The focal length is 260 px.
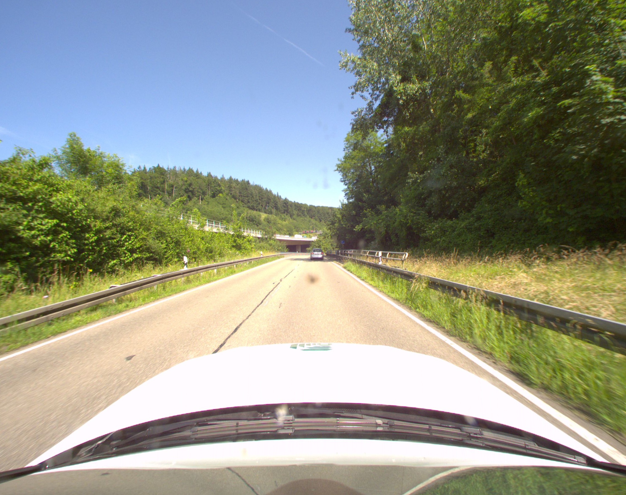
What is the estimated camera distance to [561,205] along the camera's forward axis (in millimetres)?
8846

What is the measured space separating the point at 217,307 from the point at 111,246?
6503 millimetres

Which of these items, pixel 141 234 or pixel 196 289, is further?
pixel 141 234

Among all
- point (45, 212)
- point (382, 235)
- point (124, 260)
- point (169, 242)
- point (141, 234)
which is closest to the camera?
point (45, 212)

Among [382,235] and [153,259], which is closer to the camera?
[153,259]

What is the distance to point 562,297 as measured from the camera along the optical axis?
15.4 feet

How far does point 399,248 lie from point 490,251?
8.34 meters

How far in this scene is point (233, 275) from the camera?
15.4m

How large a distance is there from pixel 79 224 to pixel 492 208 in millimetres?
17763

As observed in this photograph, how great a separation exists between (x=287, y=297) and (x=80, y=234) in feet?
24.1

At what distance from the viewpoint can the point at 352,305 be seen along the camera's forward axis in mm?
6899

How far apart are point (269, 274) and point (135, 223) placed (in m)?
7.43

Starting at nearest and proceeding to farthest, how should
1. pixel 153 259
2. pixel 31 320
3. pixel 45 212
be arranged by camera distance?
pixel 31 320 → pixel 45 212 → pixel 153 259

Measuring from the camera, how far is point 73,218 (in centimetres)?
887

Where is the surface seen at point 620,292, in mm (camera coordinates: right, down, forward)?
(5461, 783, 4742)

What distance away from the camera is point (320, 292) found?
29.5 ft

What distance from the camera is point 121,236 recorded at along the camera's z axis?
419 inches

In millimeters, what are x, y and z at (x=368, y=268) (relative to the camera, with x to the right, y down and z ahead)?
(2852, 1094, 13411)

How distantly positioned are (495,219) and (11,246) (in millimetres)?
17894

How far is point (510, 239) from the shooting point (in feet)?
40.5

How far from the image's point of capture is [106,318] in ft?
19.3

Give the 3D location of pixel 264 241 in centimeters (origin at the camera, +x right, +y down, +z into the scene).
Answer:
(-1095, -130, 5714)

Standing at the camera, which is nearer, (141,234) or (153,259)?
(141,234)
